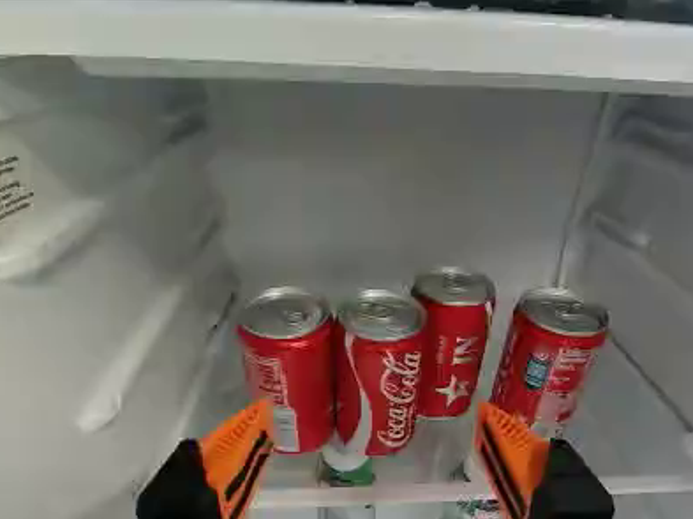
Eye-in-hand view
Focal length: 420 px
What's the depth to the green-and-white container at [346, 518], in inches? Format: JSON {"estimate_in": 13.7}
What's the depth to the surface at [323, 37], in inches? Format: JSON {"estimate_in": 5.9}
What's the depth to the surface at [679, 71], in inches? Format: JSON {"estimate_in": 6.0}
What's the depth to the surface at [563, 202], in inches? Format: JSON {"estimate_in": 17.6}
What's the depth to the surface at [656, 406], in inches? Format: JSON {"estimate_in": 12.4}
What's the depth to the surface at [387, 330], in inches? Format: JSON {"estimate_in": 9.7}
Tell which is farther away: the surface at [267, 323] or the surface at [676, 387]. Format: JSON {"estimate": "surface at [676, 387]"}
Taking depth into account, what's the distance between the surface at [387, 330] and the green-and-white container at [346, 518], in inches? Format: JSON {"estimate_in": 8.6}
